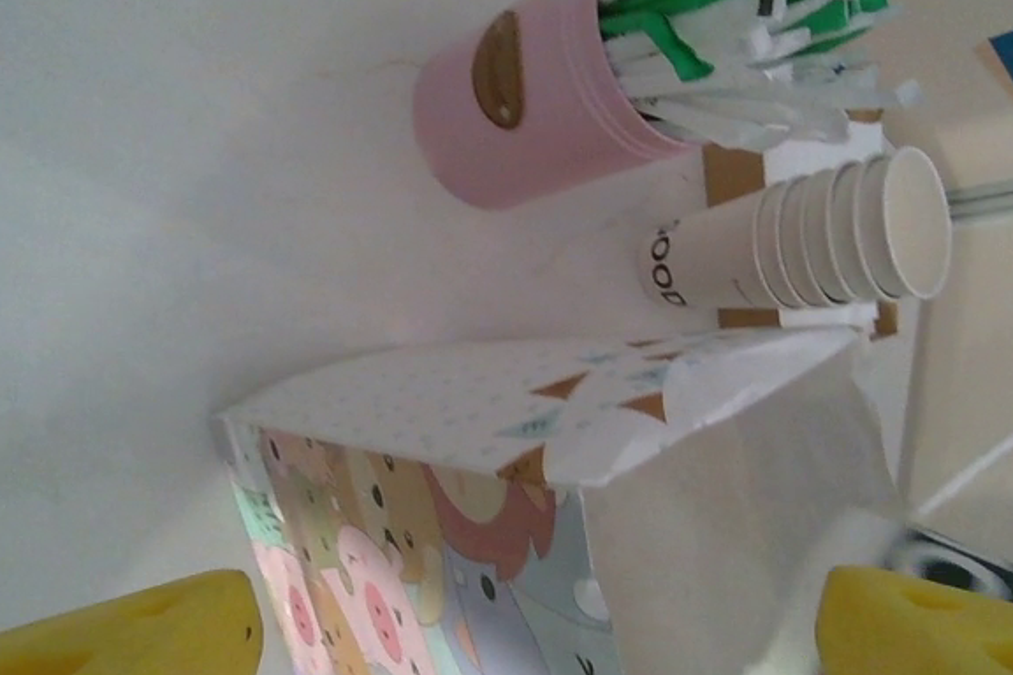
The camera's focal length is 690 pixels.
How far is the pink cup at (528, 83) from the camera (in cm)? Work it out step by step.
True size ≈ 9.3 cm
Edge pixels: (499, 16), (573, 185)
Size in the image = sqrt((573 - 499)^2 + (185 - 16)^2) = 184 px
Depth = focal length * true size / size in the image = 690 * 9.3 / 184 = 34.9 cm
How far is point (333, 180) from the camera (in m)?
0.378
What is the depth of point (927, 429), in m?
0.857
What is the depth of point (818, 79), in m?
0.288
